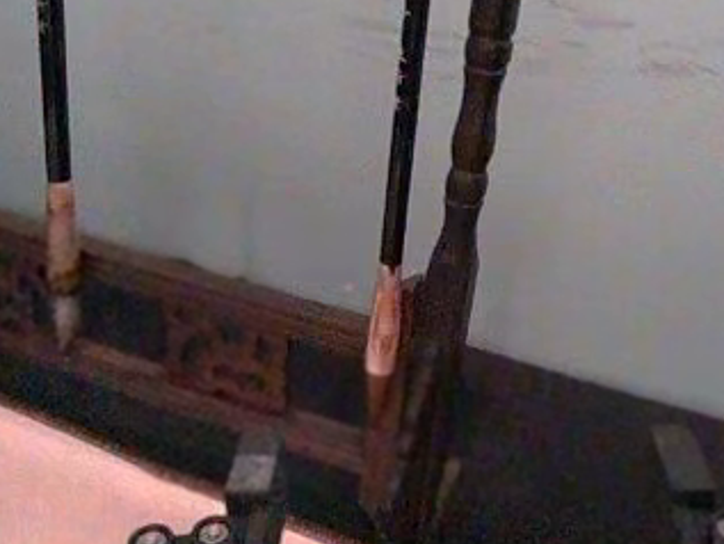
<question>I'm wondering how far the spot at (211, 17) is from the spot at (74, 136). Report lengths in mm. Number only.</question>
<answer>127</answer>
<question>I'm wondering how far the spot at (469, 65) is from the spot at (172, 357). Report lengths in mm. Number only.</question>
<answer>162</answer>
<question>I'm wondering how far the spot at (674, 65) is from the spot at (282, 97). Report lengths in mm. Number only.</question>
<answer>198</answer>
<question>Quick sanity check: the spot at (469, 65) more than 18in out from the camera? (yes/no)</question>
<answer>No</answer>
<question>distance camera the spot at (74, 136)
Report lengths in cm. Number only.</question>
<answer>53.3</answer>
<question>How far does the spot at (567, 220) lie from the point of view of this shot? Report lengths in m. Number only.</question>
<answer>0.429</answer>
